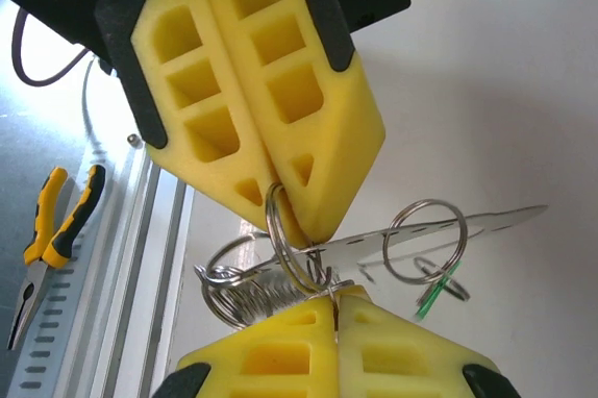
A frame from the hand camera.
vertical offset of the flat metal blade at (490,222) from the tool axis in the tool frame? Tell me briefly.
It's 10.3cm down in the gripper's frame.
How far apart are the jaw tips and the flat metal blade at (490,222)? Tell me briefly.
I'd put it at 25.1cm.
